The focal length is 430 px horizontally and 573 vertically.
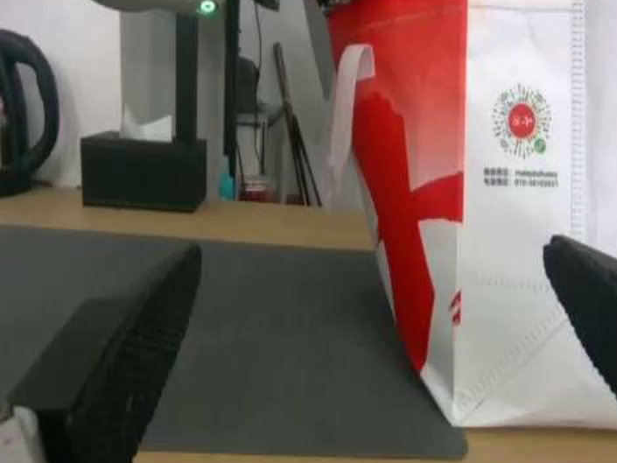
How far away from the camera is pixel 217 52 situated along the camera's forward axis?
1318 millimetres

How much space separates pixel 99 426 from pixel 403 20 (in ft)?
1.107

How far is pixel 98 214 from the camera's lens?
2.544 feet

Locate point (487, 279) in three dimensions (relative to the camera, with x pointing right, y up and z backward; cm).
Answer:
(14.2, -2.9, -33.2)

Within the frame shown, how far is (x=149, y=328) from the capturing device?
9.5cm

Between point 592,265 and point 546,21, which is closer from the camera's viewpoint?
point 592,265

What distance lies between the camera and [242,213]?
84.3 cm

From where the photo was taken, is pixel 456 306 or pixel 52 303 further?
pixel 52 303

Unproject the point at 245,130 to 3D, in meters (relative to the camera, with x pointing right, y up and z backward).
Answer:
(-0.298, 0.360, -2.070)

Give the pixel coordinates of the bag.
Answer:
(529, 68)

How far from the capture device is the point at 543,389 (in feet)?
1.099

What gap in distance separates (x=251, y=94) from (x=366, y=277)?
5.196 ft

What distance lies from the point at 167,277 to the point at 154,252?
56.2 centimetres

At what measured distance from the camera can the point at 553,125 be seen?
31.6cm

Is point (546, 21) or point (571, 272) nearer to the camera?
point (571, 272)

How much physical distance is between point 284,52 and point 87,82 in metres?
2.086

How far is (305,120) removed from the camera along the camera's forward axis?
2937 millimetres

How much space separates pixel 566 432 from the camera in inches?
13.71
